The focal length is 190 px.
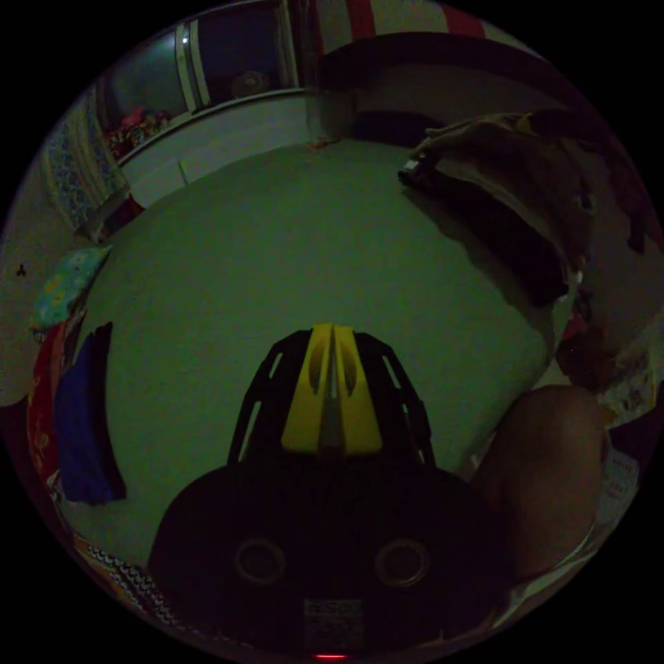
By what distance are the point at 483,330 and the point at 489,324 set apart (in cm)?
2.1

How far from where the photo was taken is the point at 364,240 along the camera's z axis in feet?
1.16

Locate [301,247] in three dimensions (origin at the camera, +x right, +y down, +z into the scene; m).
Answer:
(-0.068, -0.177, 0.353)

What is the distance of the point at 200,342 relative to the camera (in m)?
0.28

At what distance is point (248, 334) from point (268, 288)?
3.41 inches

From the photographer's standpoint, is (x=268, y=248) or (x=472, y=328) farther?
(x=268, y=248)

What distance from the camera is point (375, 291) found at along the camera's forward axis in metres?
0.29

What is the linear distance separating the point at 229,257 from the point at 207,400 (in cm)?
29.2

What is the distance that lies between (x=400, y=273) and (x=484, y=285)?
0.17 metres

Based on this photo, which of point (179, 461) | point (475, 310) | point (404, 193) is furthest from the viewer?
point (404, 193)

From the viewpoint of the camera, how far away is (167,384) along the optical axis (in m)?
0.25

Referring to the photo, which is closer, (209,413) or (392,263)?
(209,413)

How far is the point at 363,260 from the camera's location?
328 mm

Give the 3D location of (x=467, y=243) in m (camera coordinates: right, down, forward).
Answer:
(0.292, -0.212, 0.346)

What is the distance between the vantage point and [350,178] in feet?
1.70

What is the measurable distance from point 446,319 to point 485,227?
9.71 inches

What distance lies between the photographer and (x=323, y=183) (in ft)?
1.66

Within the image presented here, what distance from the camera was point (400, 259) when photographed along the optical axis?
32.5 centimetres

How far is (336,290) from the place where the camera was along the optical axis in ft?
0.98

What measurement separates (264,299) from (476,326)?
0.34 m

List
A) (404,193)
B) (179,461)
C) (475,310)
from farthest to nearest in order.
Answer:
(404,193) > (475,310) > (179,461)

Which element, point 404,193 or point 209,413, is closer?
point 209,413

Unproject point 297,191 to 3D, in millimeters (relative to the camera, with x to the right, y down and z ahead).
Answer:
(-116, -445, 488)
